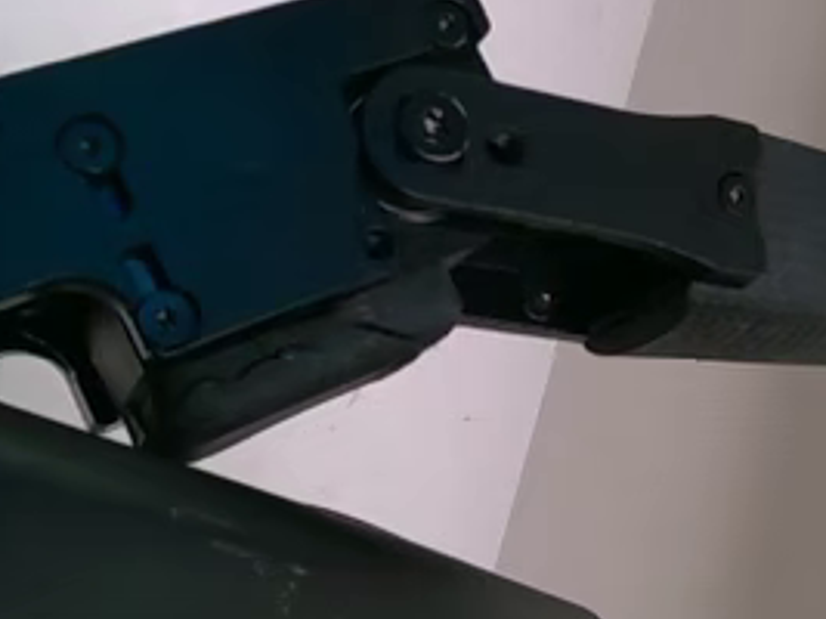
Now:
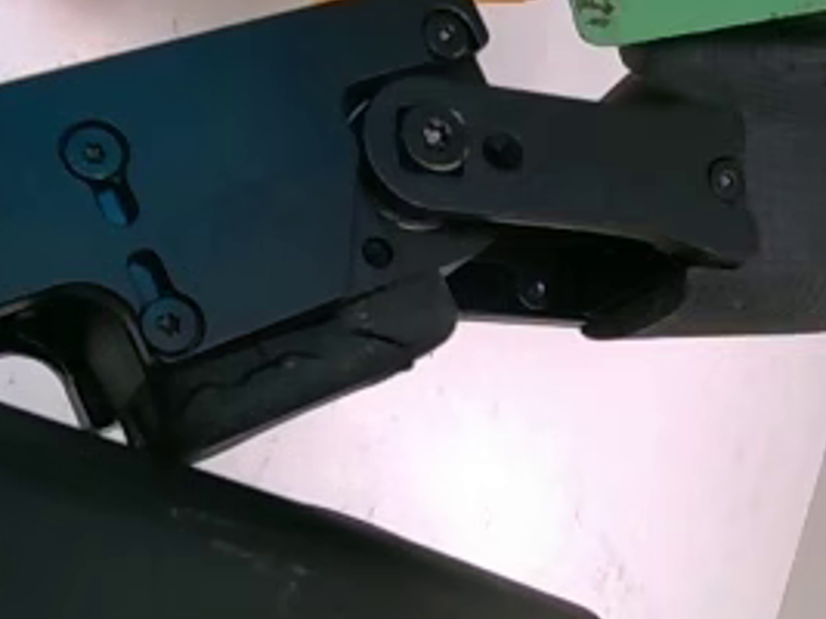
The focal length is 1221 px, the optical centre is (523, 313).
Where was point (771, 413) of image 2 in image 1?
out of view
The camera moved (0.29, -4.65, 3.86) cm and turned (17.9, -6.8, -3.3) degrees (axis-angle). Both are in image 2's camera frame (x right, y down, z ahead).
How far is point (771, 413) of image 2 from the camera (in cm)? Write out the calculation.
Same point in image 1: out of view, so can't triangulate
Depth ≈ 65.4 cm
